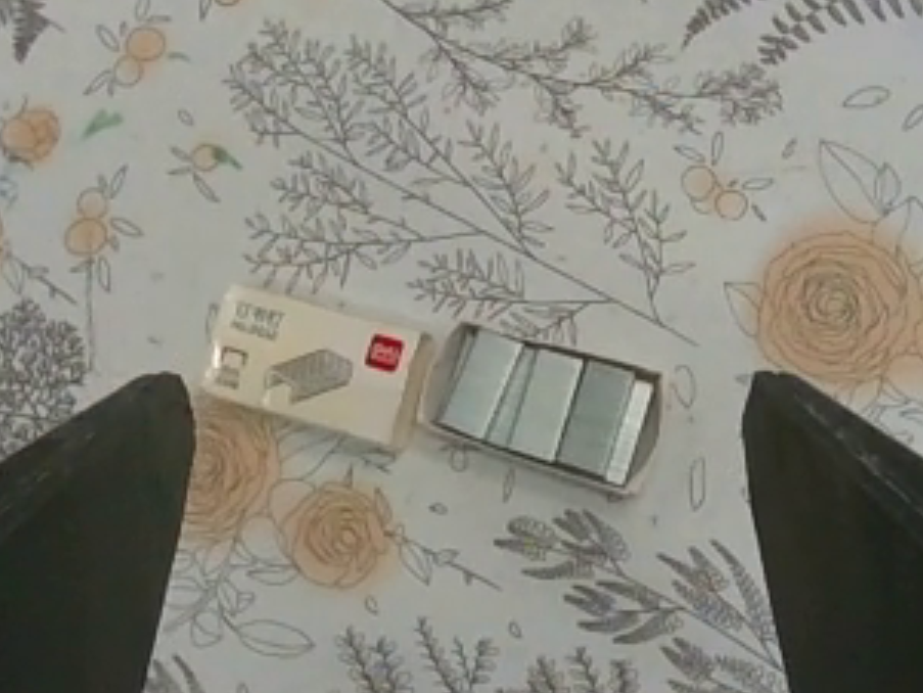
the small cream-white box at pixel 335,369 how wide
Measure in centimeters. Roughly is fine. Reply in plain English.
Probably around 3 centimeters.
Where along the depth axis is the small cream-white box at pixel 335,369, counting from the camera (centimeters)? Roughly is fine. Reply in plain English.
Looks like 31 centimeters.
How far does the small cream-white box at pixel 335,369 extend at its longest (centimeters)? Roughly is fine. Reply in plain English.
Roughly 6 centimeters at its longest.
